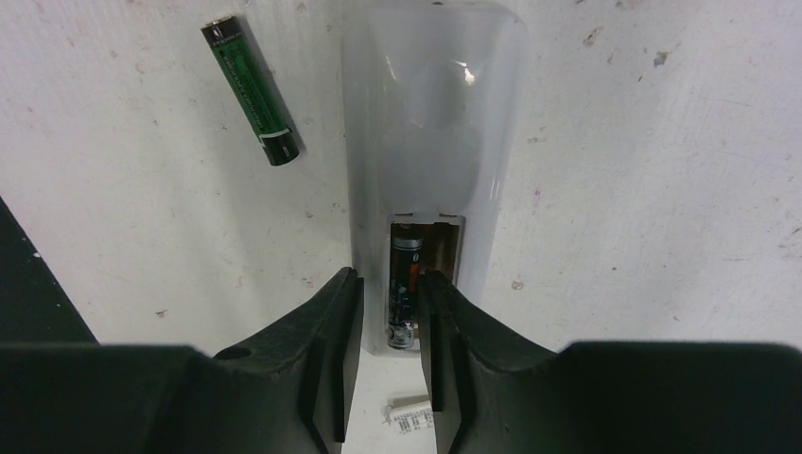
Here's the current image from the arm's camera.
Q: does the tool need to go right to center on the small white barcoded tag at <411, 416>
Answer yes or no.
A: yes
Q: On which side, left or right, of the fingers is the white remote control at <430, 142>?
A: right
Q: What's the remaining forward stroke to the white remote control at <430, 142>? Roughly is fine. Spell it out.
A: one centimetre
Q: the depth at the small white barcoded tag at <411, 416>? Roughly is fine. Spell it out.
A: twenty-two centimetres
